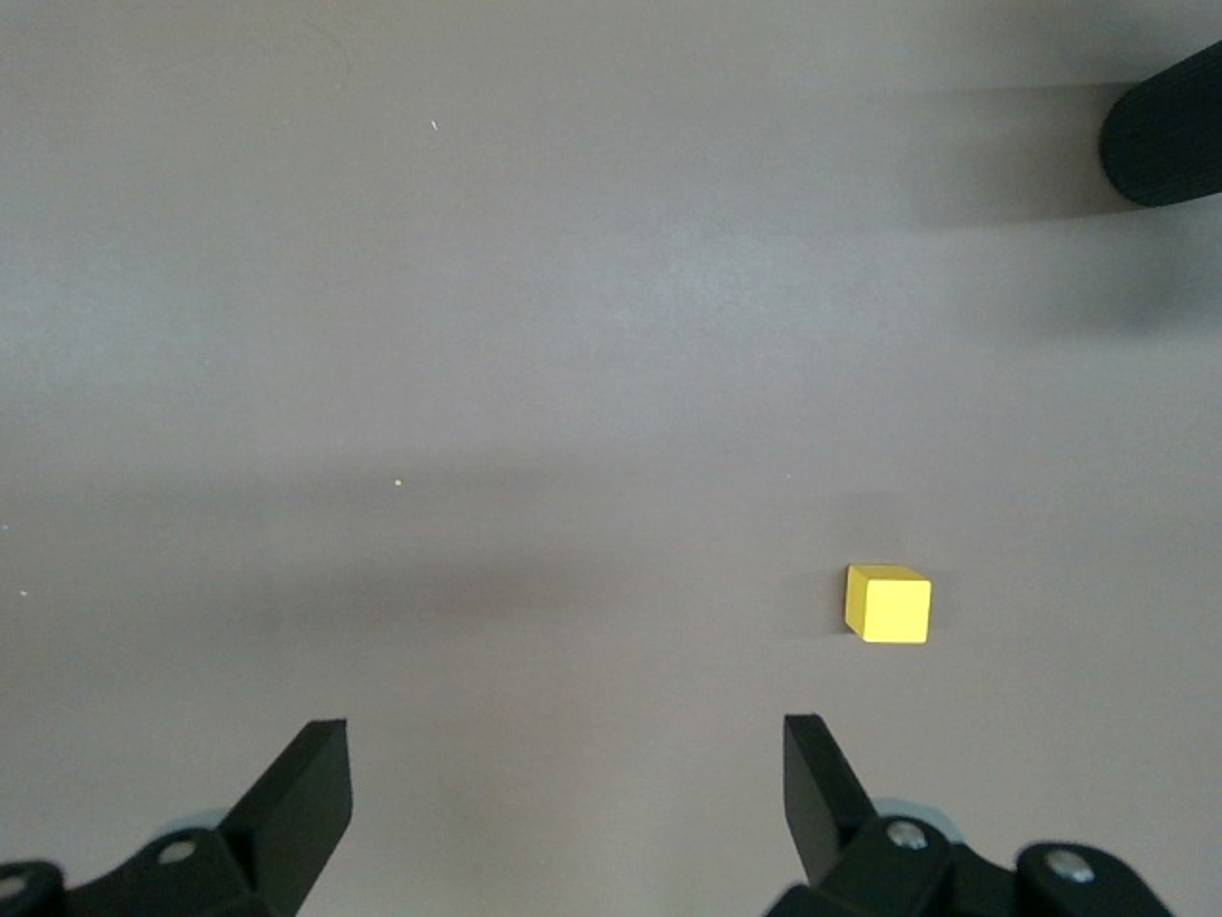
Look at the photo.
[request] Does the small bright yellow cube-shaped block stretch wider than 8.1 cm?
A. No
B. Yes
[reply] A.
